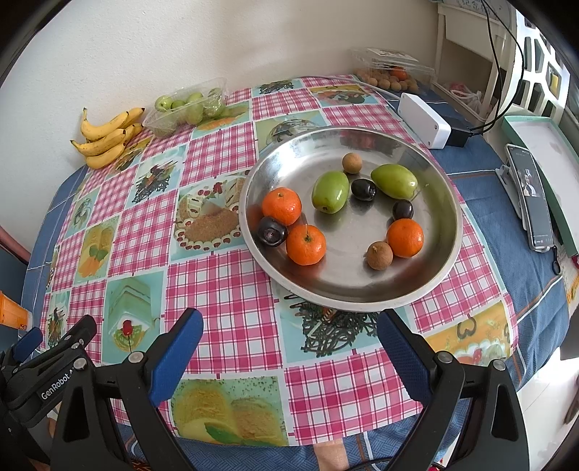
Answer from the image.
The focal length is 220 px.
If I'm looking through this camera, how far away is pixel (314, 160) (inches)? 10.7in
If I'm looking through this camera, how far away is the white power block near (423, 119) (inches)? 10.0in
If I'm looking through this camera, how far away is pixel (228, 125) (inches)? 13.8in
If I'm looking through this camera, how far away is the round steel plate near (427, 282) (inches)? 6.1in
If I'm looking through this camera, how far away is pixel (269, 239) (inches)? 7.8in
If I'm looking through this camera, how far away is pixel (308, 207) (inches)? 9.6in
